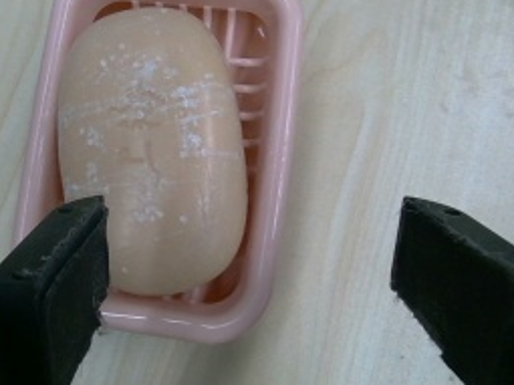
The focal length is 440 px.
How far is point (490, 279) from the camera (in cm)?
7.1
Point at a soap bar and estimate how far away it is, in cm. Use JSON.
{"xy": [146, 119], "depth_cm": 12.7}
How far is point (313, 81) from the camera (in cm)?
17.0
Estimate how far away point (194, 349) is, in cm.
16.4
